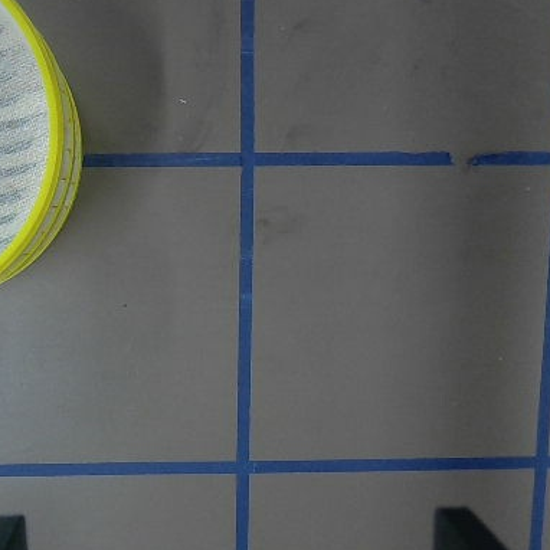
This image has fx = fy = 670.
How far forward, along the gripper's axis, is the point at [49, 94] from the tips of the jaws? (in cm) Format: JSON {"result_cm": 22.0}
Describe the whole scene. A plain grey surface is divided into a grid by strips of blue tape, with a small gap in one strip at the upper right. Part of a round, yellow-rimmed object with a whitish textured face sits at the upper left. Dark tips, probably the gripper's, show at the bottom edge.
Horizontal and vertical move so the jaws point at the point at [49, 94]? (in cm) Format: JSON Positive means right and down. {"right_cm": -8.2, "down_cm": -14.1}
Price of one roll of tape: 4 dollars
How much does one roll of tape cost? 4 dollars
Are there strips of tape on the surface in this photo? Yes, there are.
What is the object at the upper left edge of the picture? It is a round, partly visible item with a pale textured face and a bright yellow rim.
